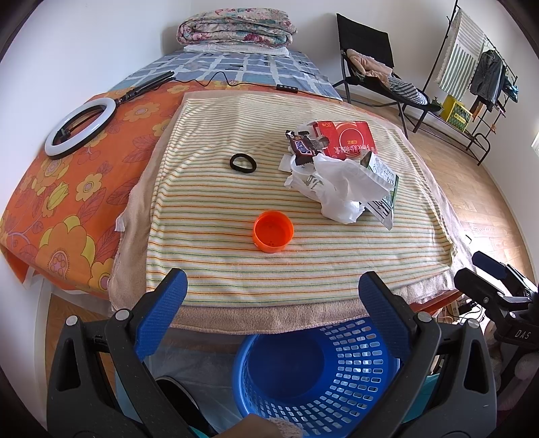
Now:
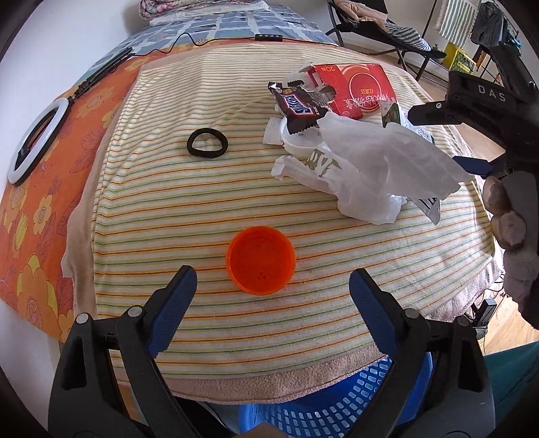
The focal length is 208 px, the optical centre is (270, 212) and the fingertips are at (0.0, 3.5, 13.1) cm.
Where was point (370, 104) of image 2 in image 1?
[353, 151]
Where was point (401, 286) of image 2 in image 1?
[362, 266]
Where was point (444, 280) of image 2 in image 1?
[398, 271]
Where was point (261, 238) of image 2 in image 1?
[275, 219]
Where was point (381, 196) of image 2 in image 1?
[345, 201]
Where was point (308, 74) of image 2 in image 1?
[313, 127]
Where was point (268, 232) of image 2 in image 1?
[280, 216]
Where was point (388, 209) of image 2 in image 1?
[350, 211]
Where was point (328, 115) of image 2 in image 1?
[319, 155]
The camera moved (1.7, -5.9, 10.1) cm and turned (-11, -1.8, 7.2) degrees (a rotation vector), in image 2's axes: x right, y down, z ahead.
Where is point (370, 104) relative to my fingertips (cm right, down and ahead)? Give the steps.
Same point in image 1: (353, 151)
Lens distortion: too large to triangulate
Estimated depth ≈ 21.6 cm
Right of the camera ≈ 12.7 cm
Down from the camera ≈ -13.7 cm
From the fingertips = (right, down, depth) − fingertips = (12.7, -13.7, 21.6) − (0.0, 3.5, 13.1) = (12.7, -17.2, 8.5) cm
Between the fingers? no
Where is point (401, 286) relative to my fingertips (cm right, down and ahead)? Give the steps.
Same point in image 1: (362, 266)
Lens distortion: too large to triangulate
Estimated depth ≈ 14.8 cm
Right of the camera ≈ 11.4 cm
Down from the camera ≈ 6.5 cm
From the fingertips = (right, down, depth) − fingertips = (11.4, 6.5, 14.8) − (0.0, 3.5, 13.1) = (11.4, 3.0, 1.7) cm
Between the fingers? no
